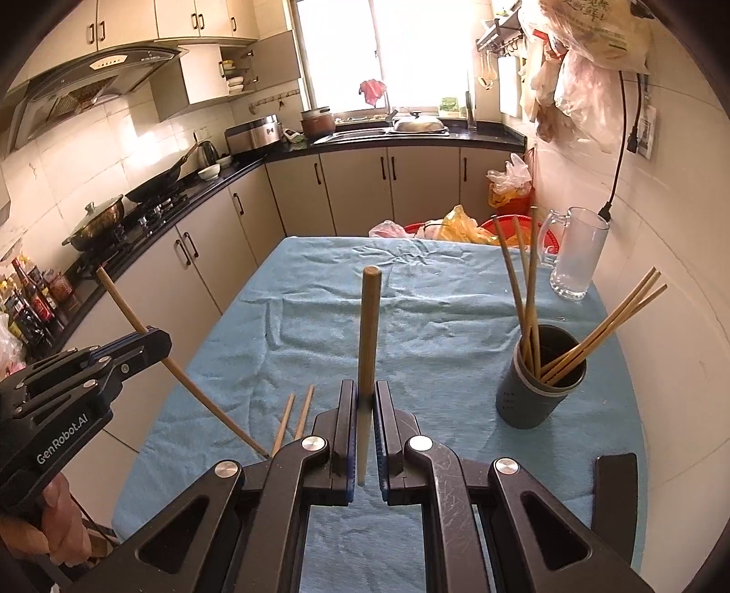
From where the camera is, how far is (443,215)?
4.672 feet

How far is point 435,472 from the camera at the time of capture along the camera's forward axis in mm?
66

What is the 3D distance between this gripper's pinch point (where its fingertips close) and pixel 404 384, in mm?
225

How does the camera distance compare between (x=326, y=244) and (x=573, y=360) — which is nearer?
(x=573, y=360)

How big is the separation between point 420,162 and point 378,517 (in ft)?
4.72

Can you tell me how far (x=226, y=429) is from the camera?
317 mm

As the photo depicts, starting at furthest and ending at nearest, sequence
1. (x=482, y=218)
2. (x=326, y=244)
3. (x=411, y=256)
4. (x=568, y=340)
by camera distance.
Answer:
1. (x=482, y=218)
2. (x=326, y=244)
3. (x=411, y=256)
4. (x=568, y=340)

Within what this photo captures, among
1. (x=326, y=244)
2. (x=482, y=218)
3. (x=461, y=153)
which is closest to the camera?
(x=326, y=244)

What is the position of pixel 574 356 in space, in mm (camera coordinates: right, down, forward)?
(214, 41, 216)

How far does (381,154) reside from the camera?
126.4 centimetres

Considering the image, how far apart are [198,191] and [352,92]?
1.28 meters

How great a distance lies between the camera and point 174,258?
3.086 ft

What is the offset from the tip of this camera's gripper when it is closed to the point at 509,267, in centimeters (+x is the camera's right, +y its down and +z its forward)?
(13.0, -7.8, 8.8)

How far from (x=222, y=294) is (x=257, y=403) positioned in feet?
3.57

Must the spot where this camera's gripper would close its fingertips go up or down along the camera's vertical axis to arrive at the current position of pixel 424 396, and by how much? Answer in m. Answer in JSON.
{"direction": "down", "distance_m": 0.062}

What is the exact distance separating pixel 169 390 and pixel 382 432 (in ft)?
3.96

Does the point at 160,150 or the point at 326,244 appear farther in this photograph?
the point at 160,150

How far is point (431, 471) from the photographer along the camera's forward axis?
0.07 m

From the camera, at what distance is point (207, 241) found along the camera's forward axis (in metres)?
1.11

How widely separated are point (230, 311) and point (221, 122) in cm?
198.0

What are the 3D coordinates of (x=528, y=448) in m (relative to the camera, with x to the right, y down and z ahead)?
(0.193, 0.152, 0.252)

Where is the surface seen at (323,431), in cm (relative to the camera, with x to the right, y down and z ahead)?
(-1.2, 3.9, 8.7)

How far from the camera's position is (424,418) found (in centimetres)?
30.5

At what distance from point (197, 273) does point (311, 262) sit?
32.08 inches

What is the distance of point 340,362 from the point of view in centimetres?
37.7

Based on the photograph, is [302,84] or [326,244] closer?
[326,244]

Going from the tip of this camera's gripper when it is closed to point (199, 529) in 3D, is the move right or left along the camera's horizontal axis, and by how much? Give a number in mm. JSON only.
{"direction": "left", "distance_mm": 38}
